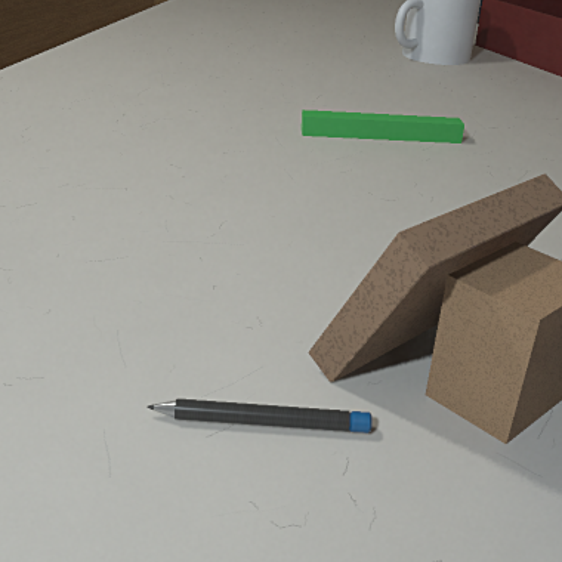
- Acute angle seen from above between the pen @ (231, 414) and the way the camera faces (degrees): 88
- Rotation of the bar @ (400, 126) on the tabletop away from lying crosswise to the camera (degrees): 2
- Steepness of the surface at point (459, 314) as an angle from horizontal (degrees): 90
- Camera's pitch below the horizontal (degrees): 29
